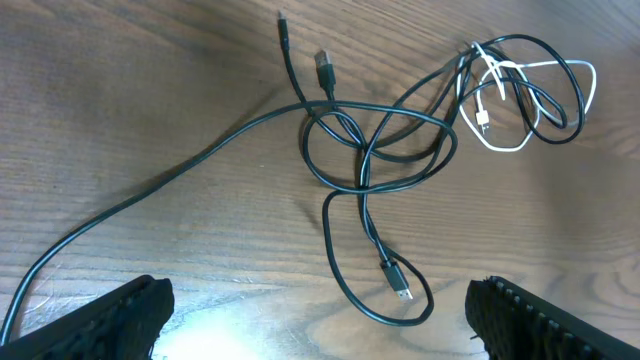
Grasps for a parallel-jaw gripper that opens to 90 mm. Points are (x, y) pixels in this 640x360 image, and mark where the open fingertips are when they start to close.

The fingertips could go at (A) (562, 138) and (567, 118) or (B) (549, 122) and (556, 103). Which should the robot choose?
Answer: B

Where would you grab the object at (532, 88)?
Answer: [[536, 112], [543, 86]]

